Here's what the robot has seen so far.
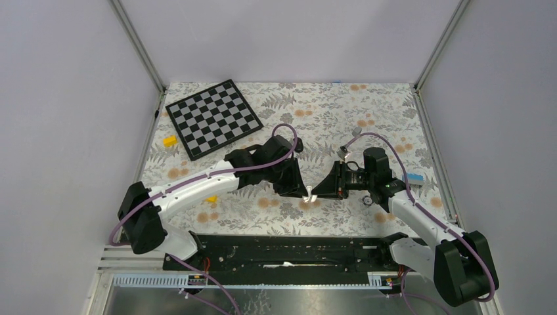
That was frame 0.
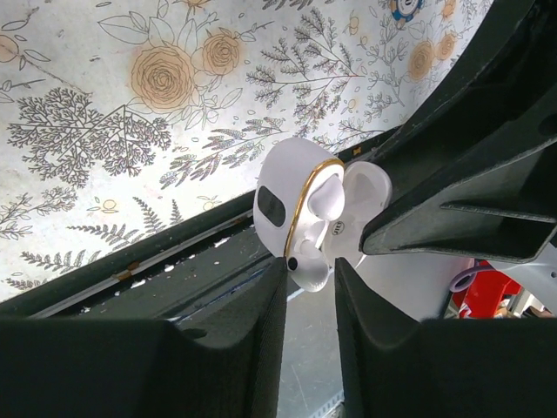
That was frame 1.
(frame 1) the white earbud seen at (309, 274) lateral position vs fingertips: 1 millimeter to the left
